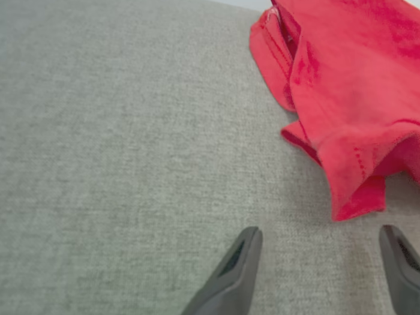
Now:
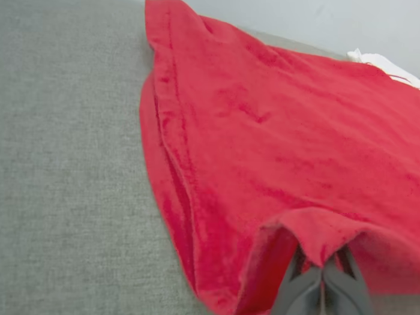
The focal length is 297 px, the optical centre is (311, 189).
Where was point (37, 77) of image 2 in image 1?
[75, 76]
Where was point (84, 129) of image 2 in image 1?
[121, 147]
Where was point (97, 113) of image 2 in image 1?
[142, 125]
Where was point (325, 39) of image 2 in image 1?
hidden
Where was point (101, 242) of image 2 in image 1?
out of view
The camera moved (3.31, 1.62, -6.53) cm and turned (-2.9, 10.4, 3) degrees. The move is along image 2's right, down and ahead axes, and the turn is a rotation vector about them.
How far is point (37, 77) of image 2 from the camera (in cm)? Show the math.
Same point in image 1: (75, 76)
Lens distortion: too large to triangulate
Depth by eye: about 17.5 cm
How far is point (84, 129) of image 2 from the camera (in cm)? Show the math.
Same point in image 1: (121, 147)
Lens distortion: too large to triangulate
Depth by eye: about 16.5 cm
